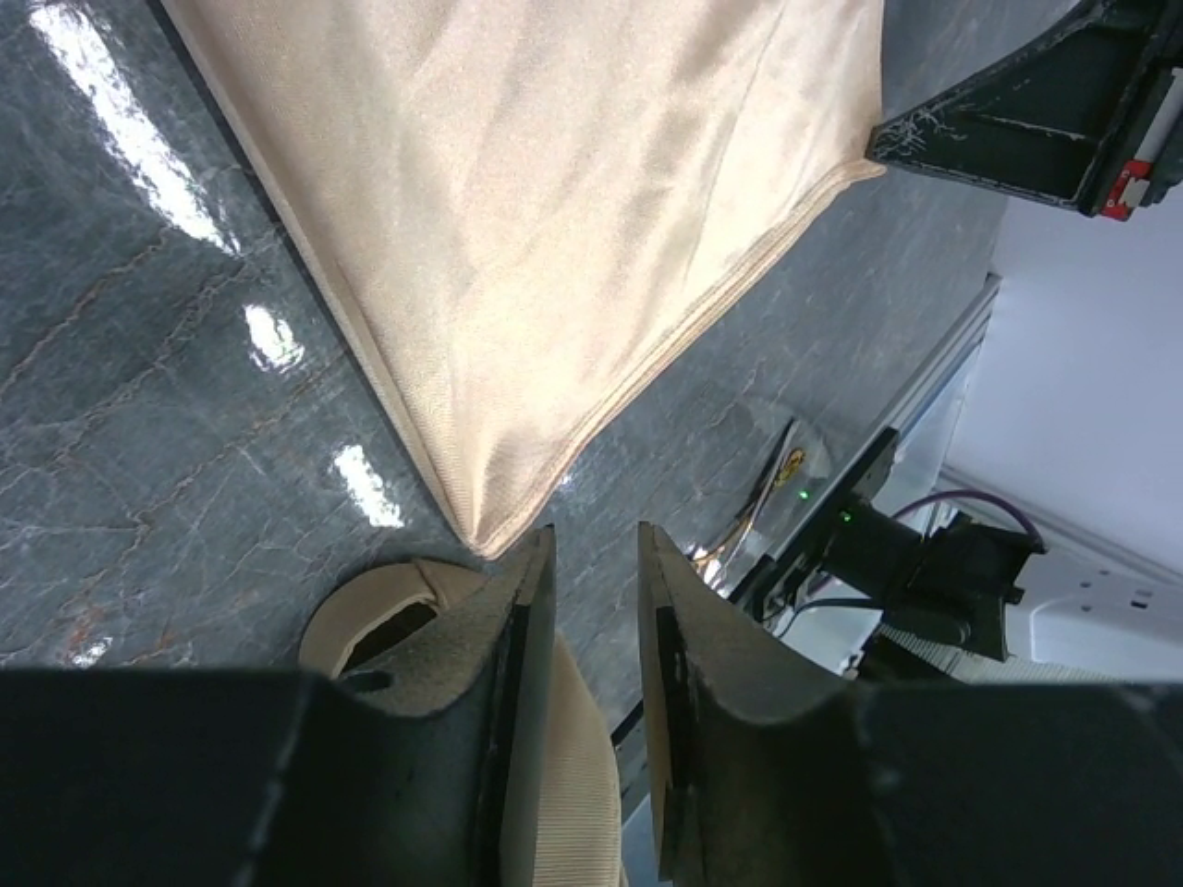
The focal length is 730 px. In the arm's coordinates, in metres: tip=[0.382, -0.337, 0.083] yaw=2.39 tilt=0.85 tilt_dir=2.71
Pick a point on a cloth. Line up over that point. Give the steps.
Cloth: at (527, 193)
Going straight down, the gripper lands at: (395, 408)
Offset right in the picture ≈ 0.047 m
Offset up in the picture ≈ 0.044 m
Picture right, in the arm's axes = (cos(yaw), sin(yaw)) = (cos(2.39), sin(2.39)) = (-0.731, 0.683)
Picture up, in the arm's axes = (-sin(yaw), cos(yaw)) = (-0.683, -0.731)
Move = offset right * picture right + offset up * picture up = 0.047 * (-0.731, 0.683) + 0.044 * (-0.683, -0.731) = (-0.064, 0.000) m
Target = tip + move = (0.382, -0.337) + (-0.064, 0.000) = (0.318, -0.337) m
Distance to move = sqrt((-0.064)^2 + 0.000^2) = 0.064 m
Lined up to begin with (within 0.02 m)? 0.064 >= 0.02, so no
